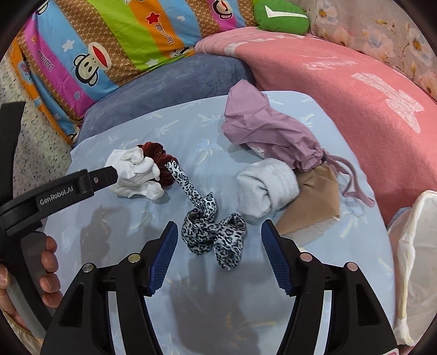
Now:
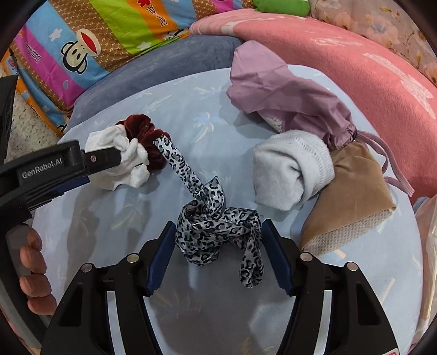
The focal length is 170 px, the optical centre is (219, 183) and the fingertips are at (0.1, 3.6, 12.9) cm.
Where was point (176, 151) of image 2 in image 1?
[182, 172]
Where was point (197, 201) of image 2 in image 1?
[197, 209]
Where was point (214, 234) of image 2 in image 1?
[207, 232]
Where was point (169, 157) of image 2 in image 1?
[177, 177]
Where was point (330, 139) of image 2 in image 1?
[299, 164]
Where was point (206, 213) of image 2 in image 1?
[203, 217]
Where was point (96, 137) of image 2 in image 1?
[119, 153]
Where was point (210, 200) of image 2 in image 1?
[206, 209]
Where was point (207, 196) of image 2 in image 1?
[204, 205]
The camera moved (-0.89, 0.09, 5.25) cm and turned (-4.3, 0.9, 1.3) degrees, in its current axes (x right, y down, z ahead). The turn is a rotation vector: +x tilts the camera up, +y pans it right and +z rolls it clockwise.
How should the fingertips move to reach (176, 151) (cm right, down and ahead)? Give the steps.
Same point in image 1: (182, 172)
Lens distortion: small
Without the rotation = (182, 172) rotated by (4.3, -0.9, -1.3) degrees = (179, 160)
Parallax in y = 160 − 151 = 9 px, too small to triangulate
Estimated depth ≈ 14.1 cm
Right of the camera ≈ -3.7 cm
Down from the camera ≈ -2.8 cm
From the fingertips = (right, down, depth) − fingertips = (-3.7, -2.8, 14.1) − (0.1, 3.6, 12.9) = (-3.8, -6.4, 1.2) cm
Would closing now pinch that exact spot? no
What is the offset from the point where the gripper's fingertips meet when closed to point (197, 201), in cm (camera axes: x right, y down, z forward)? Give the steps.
Same point in image 1: (197, 209)
Lens distortion: small
Without the rotation = (197, 209) rotated by (4.3, -0.9, -1.3) degrees = (195, 197)
Parallax in y = 197 − 201 = -4 px, too small to triangulate
Estimated depth ≈ 11.8 cm
Right of the camera = (x − centre x) × depth / focal length = (197 − 219) × 11.8 / 170 = -1.5 cm
Down from the camera = (y − centre y) × depth / focal length = (201 − 183) × 11.8 / 170 = 1.2 cm
From the fingertips = (right, down, depth) − fingertips = (-1.5, 1.2, 11.8) − (0.1, 3.6, 12.9) = (-1.6, -2.4, -1.1) cm
Would closing now pinch that exact spot? no
